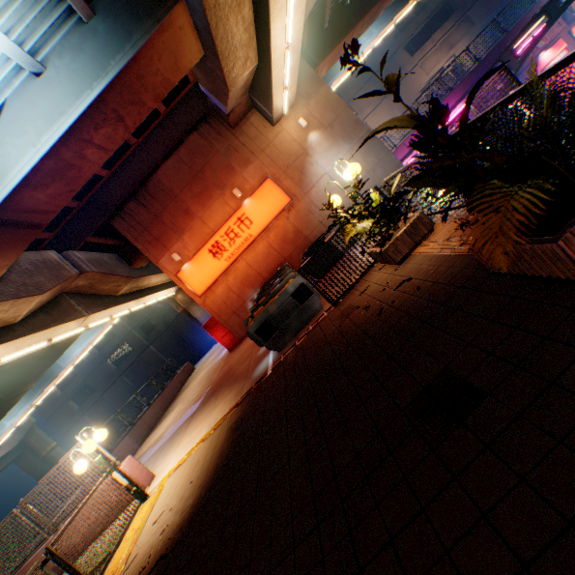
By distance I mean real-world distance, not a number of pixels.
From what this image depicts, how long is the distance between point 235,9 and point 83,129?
492 cm

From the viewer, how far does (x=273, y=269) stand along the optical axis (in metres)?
15.8

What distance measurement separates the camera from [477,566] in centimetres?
161

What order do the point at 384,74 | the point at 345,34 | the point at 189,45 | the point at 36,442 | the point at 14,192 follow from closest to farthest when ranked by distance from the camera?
the point at 14,192 < the point at 189,45 < the point at 345,34 < the point at 36,442 < the point at 384,74

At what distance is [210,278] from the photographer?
15.5 metres

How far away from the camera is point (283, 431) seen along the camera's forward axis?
452 cm

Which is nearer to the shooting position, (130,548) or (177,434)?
(130,548)

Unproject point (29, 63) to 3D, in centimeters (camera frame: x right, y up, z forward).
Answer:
(-588, 512, 697)

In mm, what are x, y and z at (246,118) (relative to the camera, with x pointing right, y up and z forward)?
(-1970, 8263, 14881)

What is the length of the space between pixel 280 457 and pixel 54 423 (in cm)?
5116

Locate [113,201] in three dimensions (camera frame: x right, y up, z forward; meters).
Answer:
(-8.57, 4.26, 15.21)

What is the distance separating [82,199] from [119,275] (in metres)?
5.00

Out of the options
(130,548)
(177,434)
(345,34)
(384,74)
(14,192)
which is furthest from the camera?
(384,74)

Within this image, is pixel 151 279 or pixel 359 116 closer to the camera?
pixel 151 279

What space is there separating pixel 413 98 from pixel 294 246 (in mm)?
35660

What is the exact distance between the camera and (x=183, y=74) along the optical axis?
9.30 meters

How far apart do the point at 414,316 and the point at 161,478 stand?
7.72 meters

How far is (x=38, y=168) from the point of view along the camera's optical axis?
779 cm

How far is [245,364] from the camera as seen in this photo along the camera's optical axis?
10541 mm

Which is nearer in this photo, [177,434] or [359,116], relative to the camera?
[177,434]

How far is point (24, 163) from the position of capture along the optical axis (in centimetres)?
763

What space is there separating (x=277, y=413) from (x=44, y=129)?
8.64 meters

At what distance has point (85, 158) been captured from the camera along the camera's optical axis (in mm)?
8794
